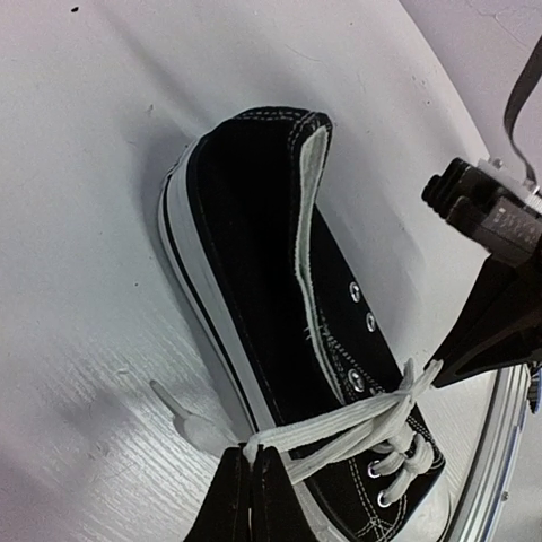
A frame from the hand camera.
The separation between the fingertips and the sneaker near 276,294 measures 2.4 in.
